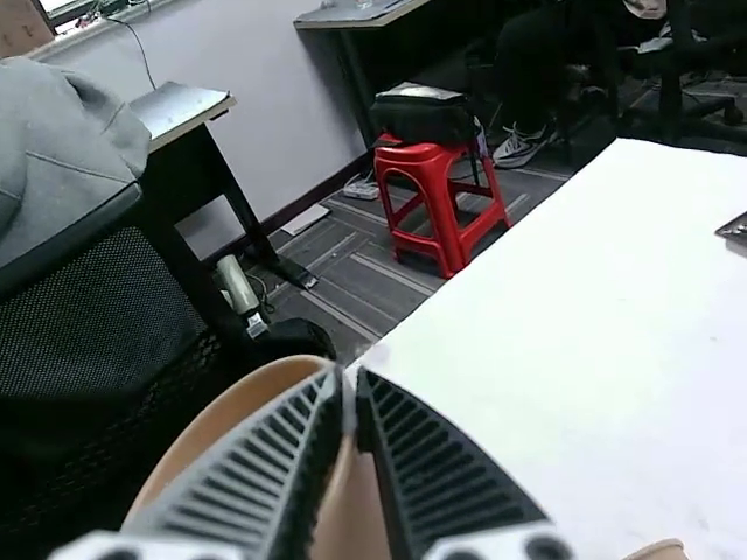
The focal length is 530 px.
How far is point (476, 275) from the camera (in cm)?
54.8
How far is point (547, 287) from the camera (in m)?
0.499
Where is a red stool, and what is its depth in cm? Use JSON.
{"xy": [426, 163], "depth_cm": 165.4}
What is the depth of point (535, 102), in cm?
216.3
